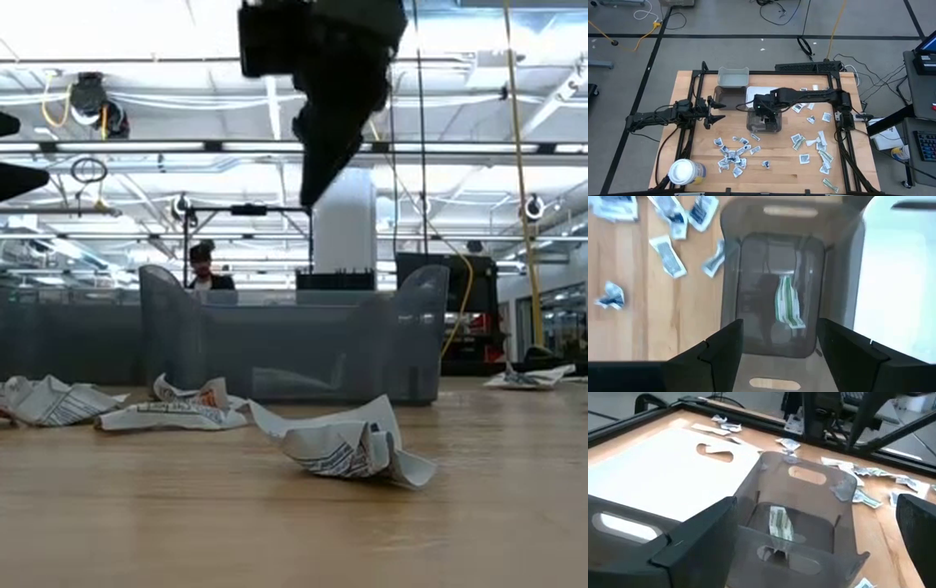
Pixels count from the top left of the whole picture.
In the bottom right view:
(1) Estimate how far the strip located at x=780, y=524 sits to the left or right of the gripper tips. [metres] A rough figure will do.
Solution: left 0.02m
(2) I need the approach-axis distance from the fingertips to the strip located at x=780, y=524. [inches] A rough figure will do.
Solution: ~9in
